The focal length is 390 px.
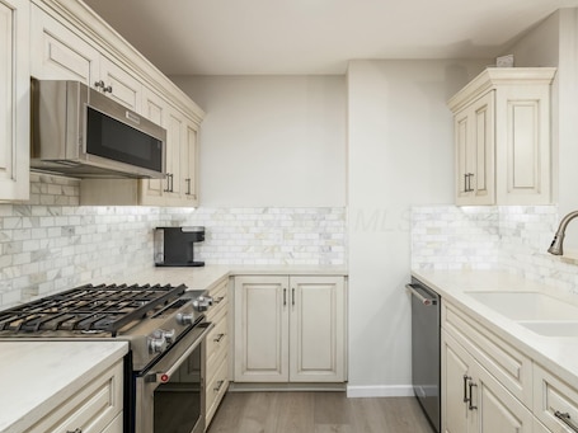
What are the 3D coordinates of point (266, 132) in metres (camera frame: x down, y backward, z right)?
(-0.74, -3.54, -0.19)

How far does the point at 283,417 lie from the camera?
2.77 metres

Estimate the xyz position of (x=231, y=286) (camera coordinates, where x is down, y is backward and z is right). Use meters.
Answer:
(0.54, -3.14, -0.43)

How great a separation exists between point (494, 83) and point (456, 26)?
478 millimetres

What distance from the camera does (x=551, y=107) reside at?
2.26 m

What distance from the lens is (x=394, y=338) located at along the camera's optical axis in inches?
119

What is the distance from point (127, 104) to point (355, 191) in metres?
1.64

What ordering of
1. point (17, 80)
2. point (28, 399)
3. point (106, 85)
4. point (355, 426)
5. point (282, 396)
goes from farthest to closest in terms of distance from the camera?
point (282, 396) → point (355, 426) → point (106, 85) → point (17, 80) → point (28, 399)

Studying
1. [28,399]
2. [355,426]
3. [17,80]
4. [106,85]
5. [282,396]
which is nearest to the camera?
[28,399]

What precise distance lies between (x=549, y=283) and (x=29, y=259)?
9.18 ft

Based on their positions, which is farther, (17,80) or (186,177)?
(186,177)

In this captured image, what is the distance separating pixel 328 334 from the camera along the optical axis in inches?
122

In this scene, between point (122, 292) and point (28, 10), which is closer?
point (28, 10)

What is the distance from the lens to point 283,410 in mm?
2860

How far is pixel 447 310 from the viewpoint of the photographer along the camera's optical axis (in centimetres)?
217

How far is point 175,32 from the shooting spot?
108 inches

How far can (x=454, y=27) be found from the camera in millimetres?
2482

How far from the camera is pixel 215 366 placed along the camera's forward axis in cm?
274

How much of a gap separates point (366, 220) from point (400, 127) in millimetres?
783

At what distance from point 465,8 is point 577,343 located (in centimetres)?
194

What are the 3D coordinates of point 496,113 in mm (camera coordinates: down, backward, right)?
(-638, -2317, 1285)

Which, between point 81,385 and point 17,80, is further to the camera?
point 17,80

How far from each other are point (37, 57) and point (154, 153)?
0.71m
